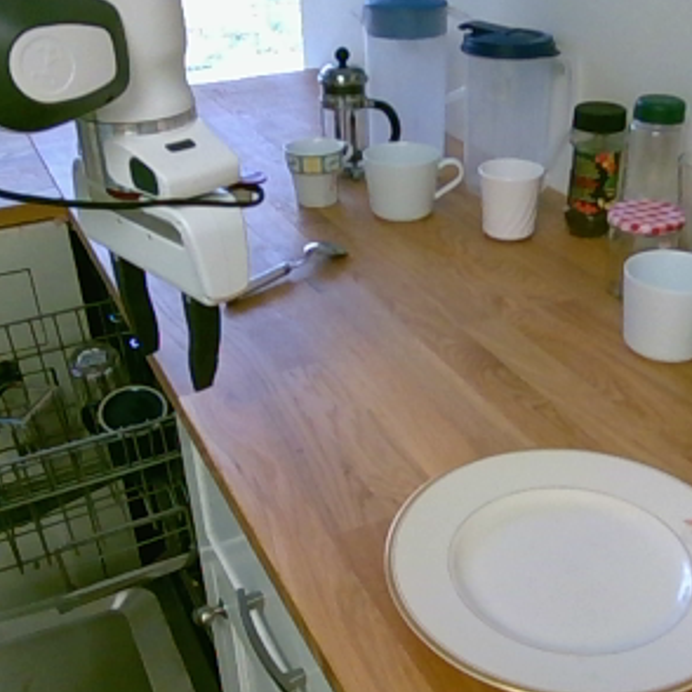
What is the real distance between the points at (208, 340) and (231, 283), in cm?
7.8
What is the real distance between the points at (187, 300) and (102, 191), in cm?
11.9
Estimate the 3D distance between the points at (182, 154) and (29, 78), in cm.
11.5
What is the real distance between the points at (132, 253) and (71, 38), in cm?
19.7
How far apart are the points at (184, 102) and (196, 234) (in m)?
0.101
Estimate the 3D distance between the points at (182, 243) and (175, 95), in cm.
10.4
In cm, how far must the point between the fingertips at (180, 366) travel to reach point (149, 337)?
4.3
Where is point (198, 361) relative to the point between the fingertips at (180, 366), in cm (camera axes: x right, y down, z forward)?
2.9, -0.1, -5.2
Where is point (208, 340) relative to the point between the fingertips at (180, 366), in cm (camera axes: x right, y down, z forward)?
3.8, -1.8, -5.7
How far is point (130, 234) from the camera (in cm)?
72.4
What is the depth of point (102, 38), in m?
0.580
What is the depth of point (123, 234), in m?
0.733
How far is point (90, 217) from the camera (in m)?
0.766
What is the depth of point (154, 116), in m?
0.645
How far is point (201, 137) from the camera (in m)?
0.668
